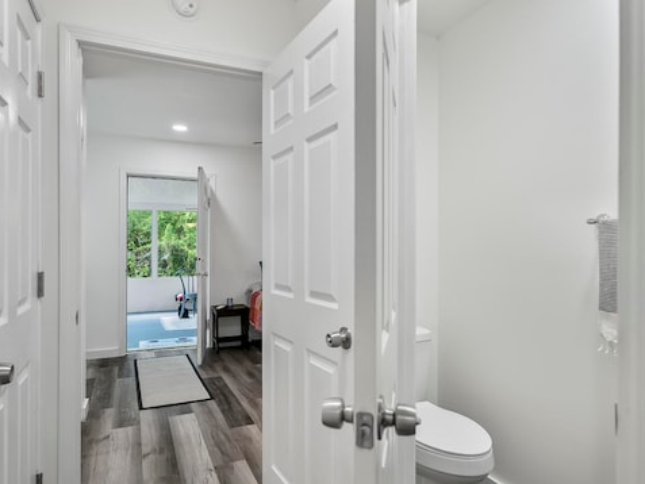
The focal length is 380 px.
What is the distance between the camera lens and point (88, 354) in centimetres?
416

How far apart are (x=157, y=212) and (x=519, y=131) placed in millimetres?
7416

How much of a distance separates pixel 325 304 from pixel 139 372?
3.21m

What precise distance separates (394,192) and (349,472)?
35.4 inches

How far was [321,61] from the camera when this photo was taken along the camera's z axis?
4.77ft

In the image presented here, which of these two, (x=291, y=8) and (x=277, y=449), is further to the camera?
(x=291, y=8)

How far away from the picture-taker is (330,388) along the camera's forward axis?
1.35 metres

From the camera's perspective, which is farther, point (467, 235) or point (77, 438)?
point (467, 235)

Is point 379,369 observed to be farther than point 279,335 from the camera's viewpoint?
No

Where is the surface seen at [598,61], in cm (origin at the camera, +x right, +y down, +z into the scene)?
(109, -71, 157)

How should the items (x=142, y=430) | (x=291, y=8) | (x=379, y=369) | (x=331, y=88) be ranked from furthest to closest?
(x=142, y=430) > (x=291, y=8) > (x=331, y=88) > (x=379, y=369)

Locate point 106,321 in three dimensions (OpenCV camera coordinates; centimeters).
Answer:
(-246, 90, 430)

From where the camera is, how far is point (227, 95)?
3400mm

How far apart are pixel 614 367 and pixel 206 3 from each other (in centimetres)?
240

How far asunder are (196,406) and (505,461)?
2.24m

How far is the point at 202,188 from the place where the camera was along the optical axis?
4406 millimetres

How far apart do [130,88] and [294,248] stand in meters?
2.56

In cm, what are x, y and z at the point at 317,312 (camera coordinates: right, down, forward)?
(-2, 27, 144)

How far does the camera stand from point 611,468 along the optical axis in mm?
1468

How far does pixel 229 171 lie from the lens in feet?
16.9

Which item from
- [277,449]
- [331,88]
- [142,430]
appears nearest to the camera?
[331,88]

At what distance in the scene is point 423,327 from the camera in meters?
2.24

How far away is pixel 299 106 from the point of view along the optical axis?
1586 millimetres
